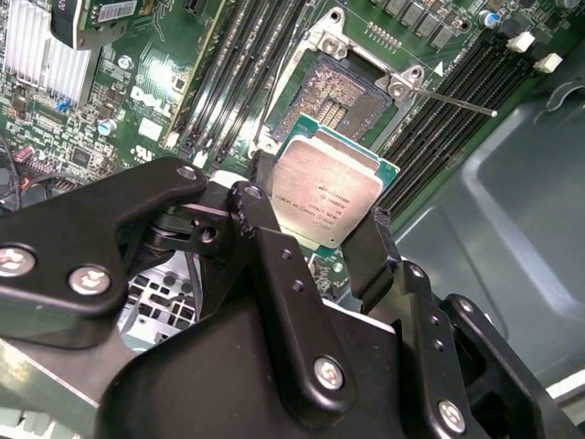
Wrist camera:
Estimate the distance between the camera and the point at (x=308, y=58). Roughly is fine. Spell it out.

Eight inches.

How far does the cpu seen at (x=329, y=187) lie from the point of view of this shot? Roughly is fine. Spell it out.

Six inches.

Compare the point at (x=410, y=370) with the point at (x=297, y=234): which one is closer to the camera?

The point at (x=410, y=370).

Along the viewing direction, how far away is the point at (x=185, y=320)? Roughly is fine. Spell it out.

Twelve inches.

